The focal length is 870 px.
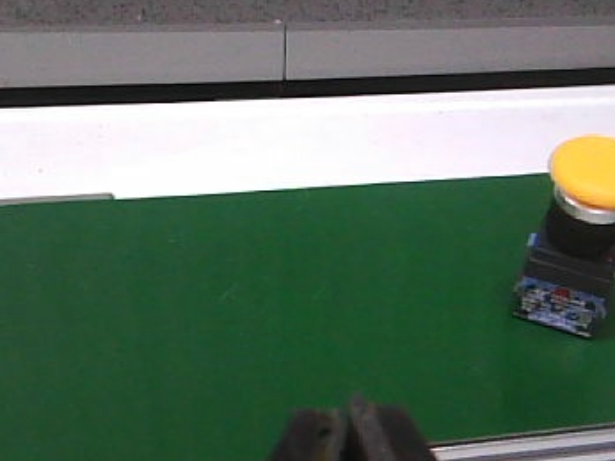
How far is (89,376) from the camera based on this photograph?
1.083 feet

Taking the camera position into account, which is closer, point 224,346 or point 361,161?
point 224,346

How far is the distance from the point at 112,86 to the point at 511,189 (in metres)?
0.290

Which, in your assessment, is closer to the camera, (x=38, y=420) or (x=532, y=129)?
(x=38, y=420)

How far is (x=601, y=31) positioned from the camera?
1.966ft

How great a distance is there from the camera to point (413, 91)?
60.9cm

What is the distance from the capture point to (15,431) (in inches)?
12.23

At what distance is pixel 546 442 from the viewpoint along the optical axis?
12.48 inches

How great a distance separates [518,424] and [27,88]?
0.403m

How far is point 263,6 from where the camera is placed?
0.551 meters

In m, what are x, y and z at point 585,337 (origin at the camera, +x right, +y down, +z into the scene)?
(0.113, 0.043, 0.349)

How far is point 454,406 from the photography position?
0.324 meters

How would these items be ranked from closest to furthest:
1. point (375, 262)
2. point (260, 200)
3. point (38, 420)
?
point (38, 420) → point (375, 262) → point (260, 200)

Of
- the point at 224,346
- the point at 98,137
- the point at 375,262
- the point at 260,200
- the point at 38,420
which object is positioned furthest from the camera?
the point at 98,137

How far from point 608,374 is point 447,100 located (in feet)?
0.998

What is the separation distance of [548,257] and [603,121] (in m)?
0.292

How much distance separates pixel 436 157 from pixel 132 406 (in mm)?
298

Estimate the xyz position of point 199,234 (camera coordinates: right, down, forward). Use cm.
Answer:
(-4.8, 0.2, 39.1)

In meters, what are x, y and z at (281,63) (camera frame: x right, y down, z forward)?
(-0.017, -0.111, 0.589)

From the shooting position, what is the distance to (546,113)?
0.595 m

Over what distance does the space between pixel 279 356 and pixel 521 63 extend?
1.174 ft

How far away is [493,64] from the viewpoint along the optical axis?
2.005 feet
